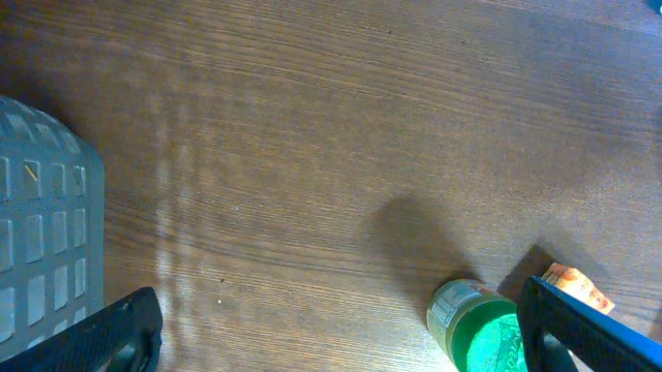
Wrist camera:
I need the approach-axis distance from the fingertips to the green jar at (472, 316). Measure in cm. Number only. 10.1
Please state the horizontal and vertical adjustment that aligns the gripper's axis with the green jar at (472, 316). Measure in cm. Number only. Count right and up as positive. [+10.0, -11.4]
